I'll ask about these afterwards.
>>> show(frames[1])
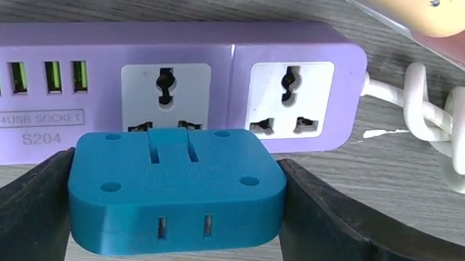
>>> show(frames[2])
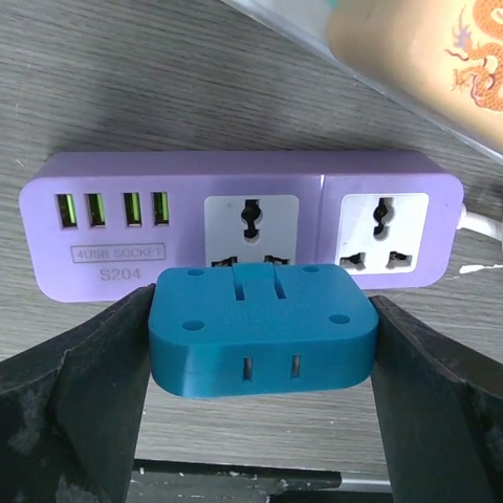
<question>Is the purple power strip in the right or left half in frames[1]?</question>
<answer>Left.</answer>
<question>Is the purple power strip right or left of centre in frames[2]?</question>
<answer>Left.</answer>
